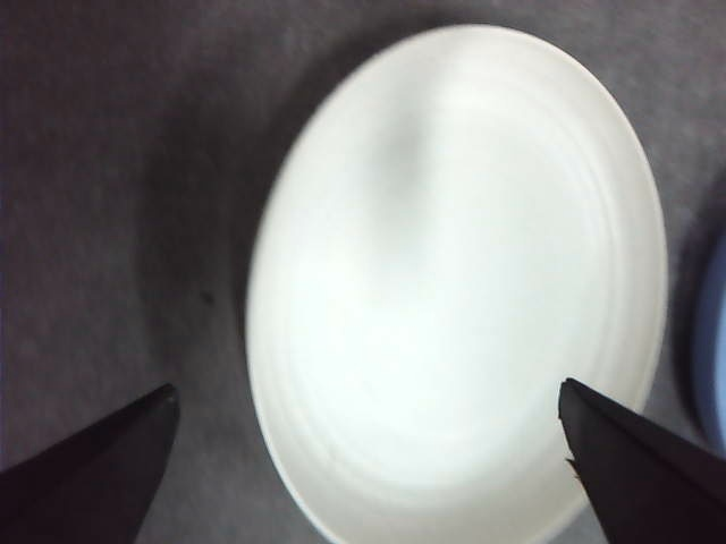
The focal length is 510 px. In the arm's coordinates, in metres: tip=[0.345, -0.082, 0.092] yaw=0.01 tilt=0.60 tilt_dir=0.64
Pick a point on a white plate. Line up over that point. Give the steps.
White plate: at (453, 283)
Where the gripper would land: (290, 357)
Gap right in the image ≈ 0.075 m
Gap up in the image ≈ 0.023 m
Image right, in the arm's axes = (cos(yaw), sin(yaw)) = (cos(0.01), sin(0.01)) = (1.000, 0.010)
Image up, in the arm's axes = (-sin(yaw), cos(yaw)) = (-0.010, 1.000)
Move = gap right × image right + gap up × image up = 0.075 × (1.000, 0.010) + 0.023 × (-0.010, 1.000) = (0.075, 0.024) m
New position = tip + move = (0.345, -0.082) + (0.075, 0.024) = (0.420, -0.058) m
Length of the move = √(0.075² + 0.024²) = 0.079 m
Lined up already (within 0.02 m)? 0.079 ≥ 0.02, so no
